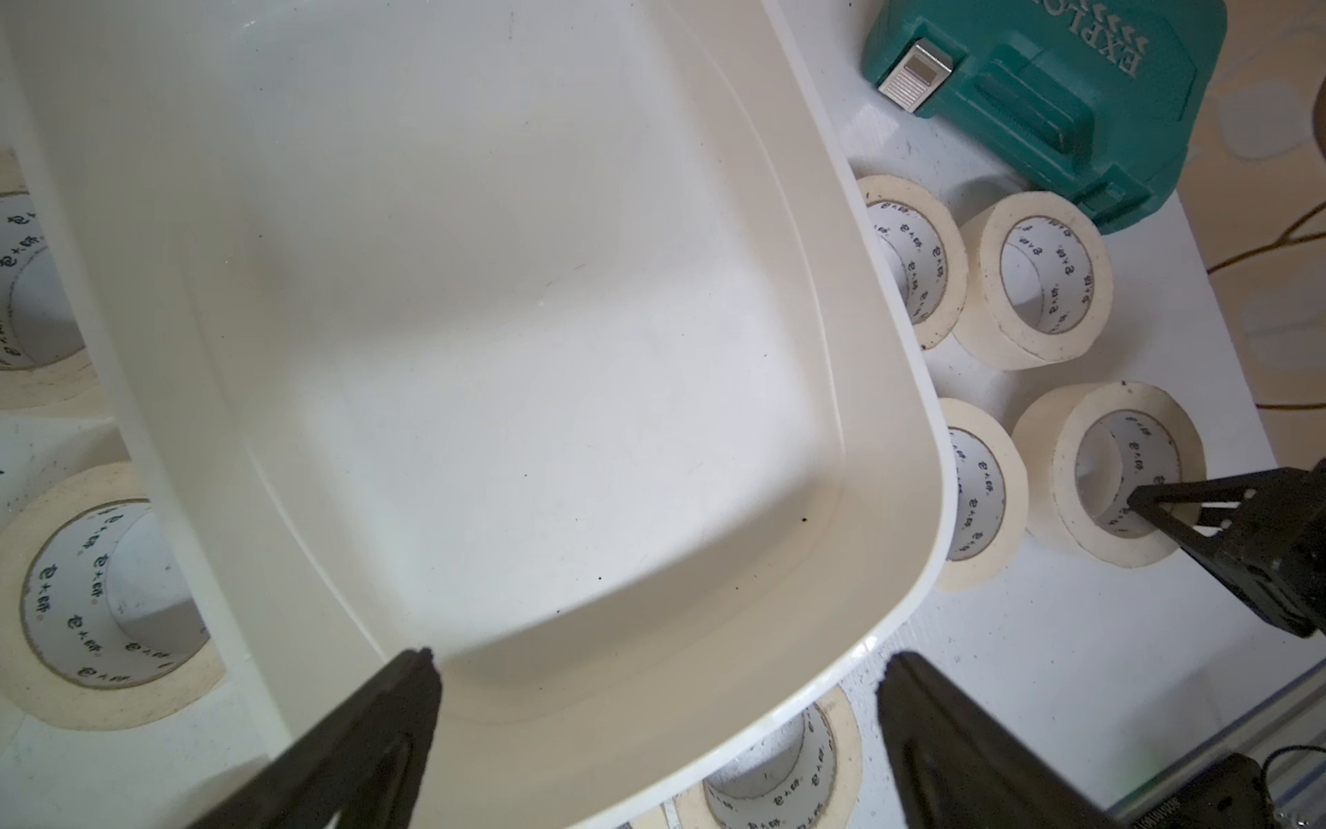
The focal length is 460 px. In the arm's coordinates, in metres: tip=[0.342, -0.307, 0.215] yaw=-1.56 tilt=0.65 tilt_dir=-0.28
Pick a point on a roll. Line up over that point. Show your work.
Roll: pixel (1126, 418)
Going straight down, the gripper lands at: (594, 549)
Offset right in the image: about 0.371 m
Offset up in the image: about 0.079 m
Image right, in the arm's axes = (cos(yaw), sin(yaw)) = (cos(-1.56), sin(-1.56)) = (0.011, -1.000)
Image up, in the arm's axes = (-sin(yaw), cos(yaw)) = (1.000, 0.011)
Move = offset right * image right + offset up * image up = 0.371 * (0.011, -1.000) + 0.079 * (1.000, 0.011) = (0.083, -0.370) m
Goal = tip + move = (0.342, -0.307) + (0.083, -0.370) = (0.425, -0.677) m
Distance to move = sqrt(0.083^2 + (-0.370)^2) = 0.379 m
Lined up to begin with (within 0.02 m)? 0.379 >= 0.02, so no
